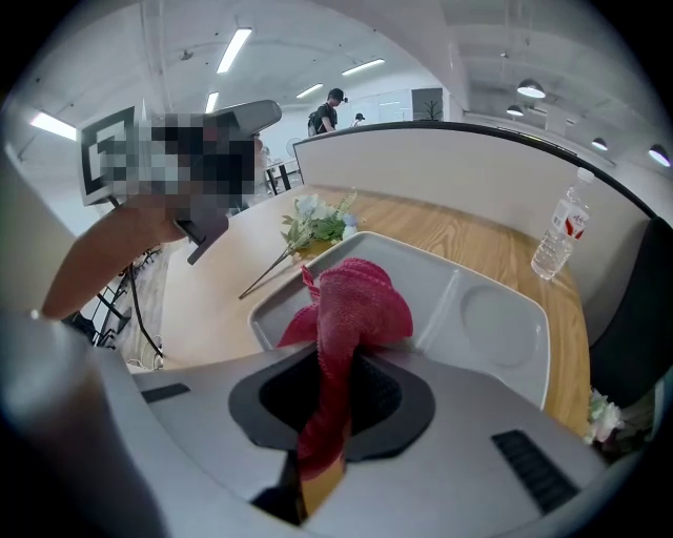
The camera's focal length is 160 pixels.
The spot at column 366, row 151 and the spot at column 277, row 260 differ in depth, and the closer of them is the spot at column 277, row 260.
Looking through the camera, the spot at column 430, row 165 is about 406 millimetres away.
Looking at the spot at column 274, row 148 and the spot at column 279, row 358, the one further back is the spot at column 274, row 148.
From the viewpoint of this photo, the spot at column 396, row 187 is 535 millimetres away.
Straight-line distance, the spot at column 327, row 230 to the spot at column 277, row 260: 130 millimetres.
